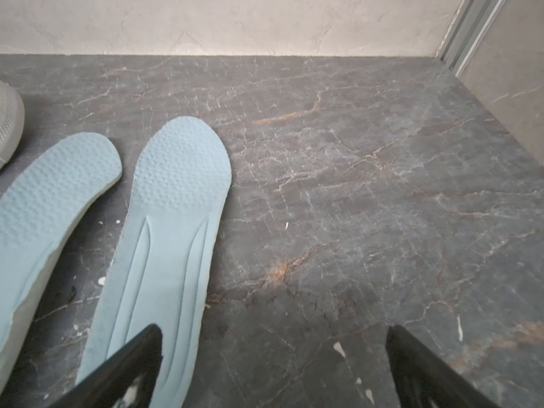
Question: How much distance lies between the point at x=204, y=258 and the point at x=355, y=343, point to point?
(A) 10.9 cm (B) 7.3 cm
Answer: (A) 10.9 cm

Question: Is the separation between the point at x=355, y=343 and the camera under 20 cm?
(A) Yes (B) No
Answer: (A) Yes

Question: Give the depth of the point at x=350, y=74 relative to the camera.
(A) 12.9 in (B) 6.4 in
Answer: (A) 12.9 in

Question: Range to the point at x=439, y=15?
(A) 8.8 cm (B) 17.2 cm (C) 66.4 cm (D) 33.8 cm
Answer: (D) 33.8 cm

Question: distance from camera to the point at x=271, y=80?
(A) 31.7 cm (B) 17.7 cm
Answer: (A) 31.7 cm

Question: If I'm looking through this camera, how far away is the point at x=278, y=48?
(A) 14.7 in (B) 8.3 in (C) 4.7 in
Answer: (A) 14.7 in

